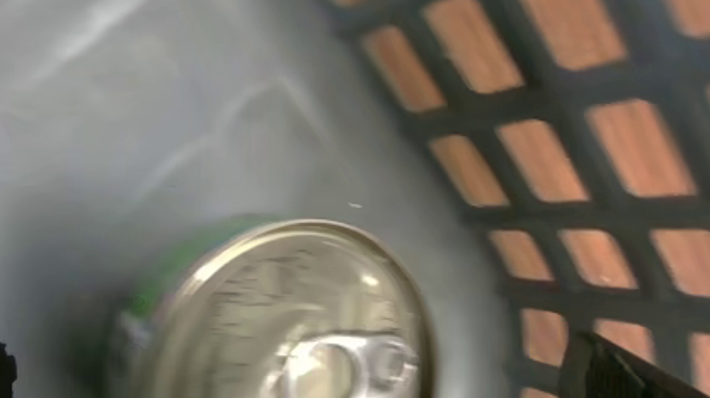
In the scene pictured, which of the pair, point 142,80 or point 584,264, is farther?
point 584,264

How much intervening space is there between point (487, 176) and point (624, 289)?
4.5 centimetres

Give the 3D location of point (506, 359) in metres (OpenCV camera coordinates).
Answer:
(0.049, 0.052, 0.191)

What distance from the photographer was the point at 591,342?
93 millimetres

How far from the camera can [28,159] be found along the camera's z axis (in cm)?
11.9

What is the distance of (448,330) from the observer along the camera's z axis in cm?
19.0

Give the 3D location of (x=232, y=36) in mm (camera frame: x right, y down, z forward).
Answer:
(-34, -45, 147)

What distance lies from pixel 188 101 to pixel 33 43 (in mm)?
40

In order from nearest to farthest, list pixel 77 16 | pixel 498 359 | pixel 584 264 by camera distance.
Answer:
pixel 77 16
pixel 584 264
pixel 498 359

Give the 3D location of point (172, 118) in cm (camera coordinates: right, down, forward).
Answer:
(-4.8, -2.1, 13.9)

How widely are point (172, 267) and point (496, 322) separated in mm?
109

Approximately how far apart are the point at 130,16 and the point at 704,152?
0.13 metres

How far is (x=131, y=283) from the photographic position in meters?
0.13

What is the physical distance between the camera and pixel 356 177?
168mm

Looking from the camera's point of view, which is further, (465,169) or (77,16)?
(465,169)

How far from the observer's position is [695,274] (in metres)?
0.14

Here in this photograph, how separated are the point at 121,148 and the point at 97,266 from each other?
29 mm

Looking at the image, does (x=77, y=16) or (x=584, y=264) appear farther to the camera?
(x=584, y=264)

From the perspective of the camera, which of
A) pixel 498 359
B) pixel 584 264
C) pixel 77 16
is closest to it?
pixel 77 16

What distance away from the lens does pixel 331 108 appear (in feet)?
0.53

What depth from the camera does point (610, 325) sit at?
0.16 meters

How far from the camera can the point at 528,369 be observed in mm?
187

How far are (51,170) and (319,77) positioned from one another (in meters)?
0.08
